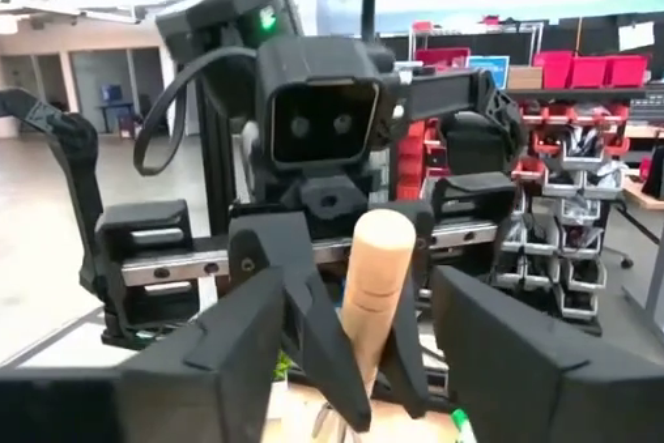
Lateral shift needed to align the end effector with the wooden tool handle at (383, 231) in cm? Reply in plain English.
0.8 cm right to line up with the wooden tool handle at (383, 231).

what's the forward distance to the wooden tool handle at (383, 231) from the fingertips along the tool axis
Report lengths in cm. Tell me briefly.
0.8 cm in the pointing direction.

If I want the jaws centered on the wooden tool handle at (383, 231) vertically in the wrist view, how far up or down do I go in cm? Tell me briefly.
1.1 cm up.

